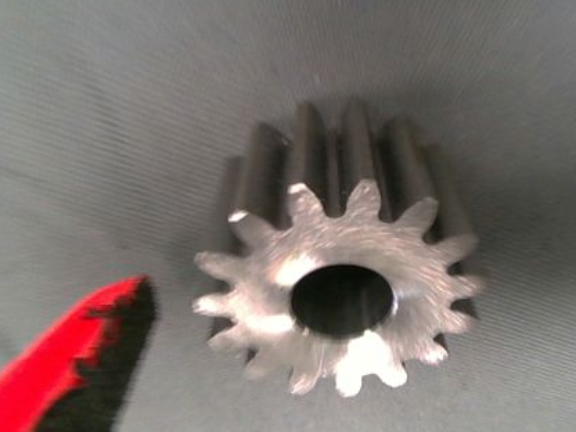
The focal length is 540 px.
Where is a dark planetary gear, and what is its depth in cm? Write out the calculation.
Position in the image: (338, 290)
Edges: (290, 387), (410, 124)
Apparent size = sqrt((410 - 290)**2 + (387 - 124)**2) = 289 px
Real size ~ 4.5 cm
Distance = focal length * real size / apparent size = 540 * 4.5 / 289 = 8.4 cm
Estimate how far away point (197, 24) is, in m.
0.079
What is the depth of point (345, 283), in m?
0.085
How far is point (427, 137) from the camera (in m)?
0.091
